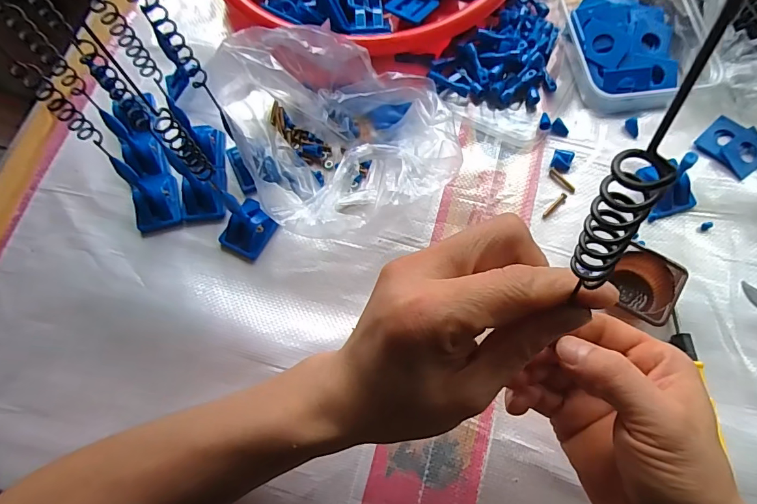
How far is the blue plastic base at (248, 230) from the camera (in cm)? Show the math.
Edges: (258, 202), (226, 251)
True size ~ 4.6 cm
Apparent size = sqrt((258 - 226)**2 + (251 - 202)**2) = 59 px
Focal length ~ 430 px
Depth = focal length * true size / apparent size = 430 * 4.6 / 59 = 33.5 cm
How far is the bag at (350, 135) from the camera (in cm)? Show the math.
Edges: (234, 135), (457, 135)
True size ~ 17.5 cm
Apparent size = 457 - 234 = 223 px
Depth = focal length * true size / apparent size = 430 * 17.5 / 223 = 33.7 cm
